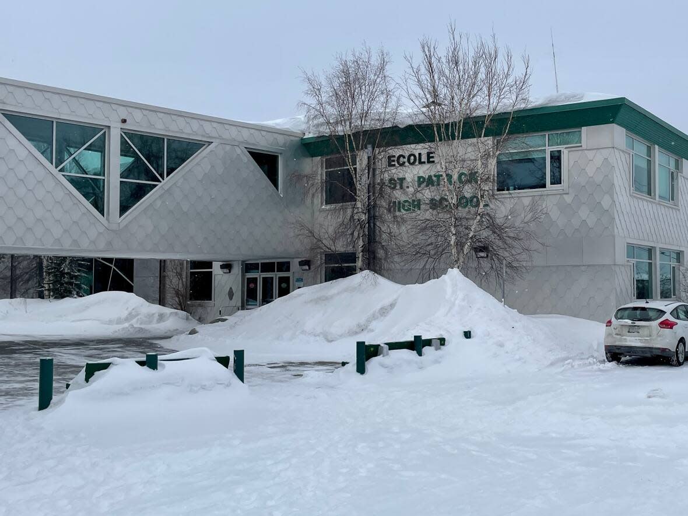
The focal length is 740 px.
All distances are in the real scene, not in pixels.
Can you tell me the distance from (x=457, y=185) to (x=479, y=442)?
16529 mm

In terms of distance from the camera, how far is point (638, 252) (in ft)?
88.4

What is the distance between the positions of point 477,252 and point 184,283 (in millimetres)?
16677

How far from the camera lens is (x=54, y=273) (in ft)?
133

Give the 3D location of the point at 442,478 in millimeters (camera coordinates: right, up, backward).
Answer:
(920, -2064, -6934)

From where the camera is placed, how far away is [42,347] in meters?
22.1

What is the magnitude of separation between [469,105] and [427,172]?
4177 millimetres

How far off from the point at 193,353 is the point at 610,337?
33.3 ft

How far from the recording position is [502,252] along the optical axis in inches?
1001

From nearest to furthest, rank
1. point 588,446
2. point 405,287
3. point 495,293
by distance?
point 588,446, point 405,287, point 495,293

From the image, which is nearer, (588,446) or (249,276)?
(588,446)

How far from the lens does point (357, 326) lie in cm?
2116

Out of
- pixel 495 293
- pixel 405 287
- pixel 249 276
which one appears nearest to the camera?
pixel 405 287

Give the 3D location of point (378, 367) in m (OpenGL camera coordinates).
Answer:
(0.67, -2.12, -14.29)

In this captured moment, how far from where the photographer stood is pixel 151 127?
81.7 feet

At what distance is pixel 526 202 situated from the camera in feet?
85.7

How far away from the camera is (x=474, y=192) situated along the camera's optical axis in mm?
24406

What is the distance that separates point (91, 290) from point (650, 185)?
30.0 metres

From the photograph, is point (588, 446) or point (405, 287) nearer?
point (588, 446)

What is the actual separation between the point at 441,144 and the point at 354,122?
10.2ft

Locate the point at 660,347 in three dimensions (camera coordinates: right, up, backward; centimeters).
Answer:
(707, -200, -1656)

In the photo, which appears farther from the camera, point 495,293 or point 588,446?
point 495,293

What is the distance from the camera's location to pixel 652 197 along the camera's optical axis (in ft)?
92.4
